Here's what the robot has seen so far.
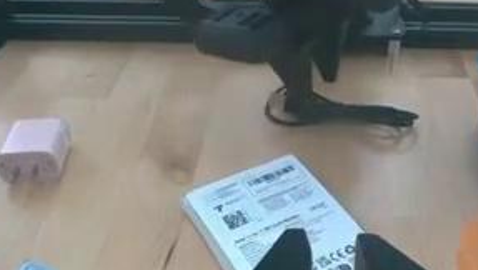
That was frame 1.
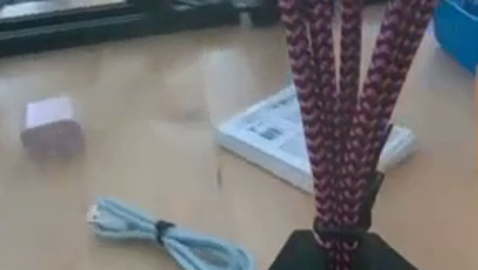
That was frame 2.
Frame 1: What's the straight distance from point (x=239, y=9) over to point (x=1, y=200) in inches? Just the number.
8.2

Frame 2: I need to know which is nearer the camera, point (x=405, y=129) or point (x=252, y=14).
point (x=405, y=129)

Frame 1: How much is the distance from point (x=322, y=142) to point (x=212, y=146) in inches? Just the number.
3.4

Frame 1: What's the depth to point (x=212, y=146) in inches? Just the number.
16.9

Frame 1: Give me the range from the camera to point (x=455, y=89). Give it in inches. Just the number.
19.0

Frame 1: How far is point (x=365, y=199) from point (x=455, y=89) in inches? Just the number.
7.0

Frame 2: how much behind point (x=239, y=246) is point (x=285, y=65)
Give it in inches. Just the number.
8.6

